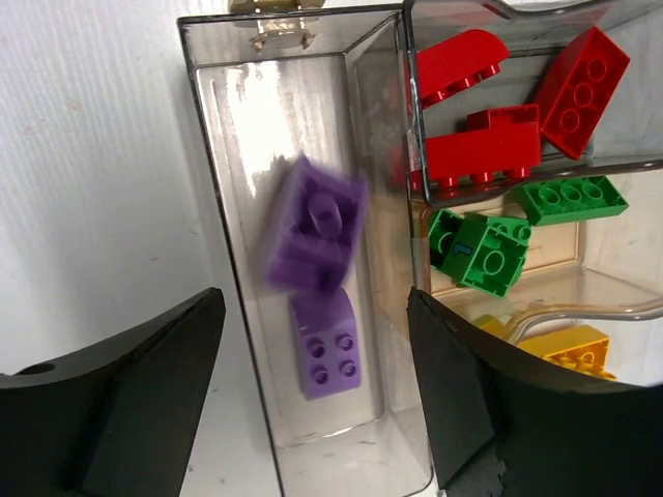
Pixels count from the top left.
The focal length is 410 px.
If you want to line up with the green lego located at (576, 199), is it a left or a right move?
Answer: right
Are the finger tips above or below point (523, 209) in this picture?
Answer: below
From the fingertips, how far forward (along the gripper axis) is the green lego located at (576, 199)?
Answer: 0.097 metres
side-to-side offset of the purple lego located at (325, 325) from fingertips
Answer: right 0.003 metres
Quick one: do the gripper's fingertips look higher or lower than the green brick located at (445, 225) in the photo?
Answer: lower
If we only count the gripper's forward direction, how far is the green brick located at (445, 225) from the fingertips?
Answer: 0.070 metres
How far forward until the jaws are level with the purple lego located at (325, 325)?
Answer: 0.024 metres
